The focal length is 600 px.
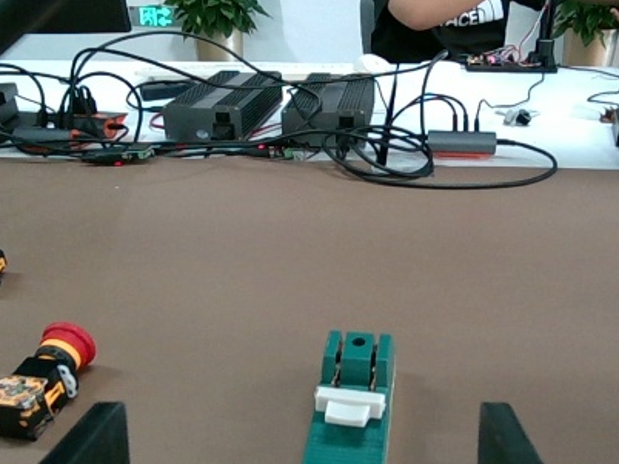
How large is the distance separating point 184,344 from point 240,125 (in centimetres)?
47.4

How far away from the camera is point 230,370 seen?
1.414 feet

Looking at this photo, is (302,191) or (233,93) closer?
(302,191)

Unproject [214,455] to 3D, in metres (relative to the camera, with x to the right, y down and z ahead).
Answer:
(-0.056, 0.133, 0.363)

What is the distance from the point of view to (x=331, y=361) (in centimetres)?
36.6

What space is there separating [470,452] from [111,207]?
498 millimetres

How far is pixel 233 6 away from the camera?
3595mm

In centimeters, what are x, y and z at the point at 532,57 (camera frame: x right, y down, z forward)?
(50.3, -39.4, 130.3)

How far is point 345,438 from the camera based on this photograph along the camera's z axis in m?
0.326

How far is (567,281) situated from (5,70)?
1086mm

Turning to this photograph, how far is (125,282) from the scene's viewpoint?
1.789 feet

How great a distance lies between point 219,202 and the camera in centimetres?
69.5

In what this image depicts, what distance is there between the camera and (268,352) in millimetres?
449

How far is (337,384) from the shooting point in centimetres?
36.4

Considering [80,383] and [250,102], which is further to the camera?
[250,102]

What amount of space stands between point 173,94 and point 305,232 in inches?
25.86

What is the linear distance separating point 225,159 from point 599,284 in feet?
1.649

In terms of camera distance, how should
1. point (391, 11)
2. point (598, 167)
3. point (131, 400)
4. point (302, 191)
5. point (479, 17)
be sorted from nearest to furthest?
point (131, 400) → point (302, 191) → point (598, 167) → point (391, 11) → point (479, 17)

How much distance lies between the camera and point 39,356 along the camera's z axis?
41.1cm

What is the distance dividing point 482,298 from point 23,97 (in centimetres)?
91.5

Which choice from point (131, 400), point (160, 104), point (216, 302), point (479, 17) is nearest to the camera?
point (131, 400)

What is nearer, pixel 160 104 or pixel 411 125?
pixel 411 125

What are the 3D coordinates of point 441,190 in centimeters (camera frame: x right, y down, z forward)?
(15.7, -5.0, 70.3)
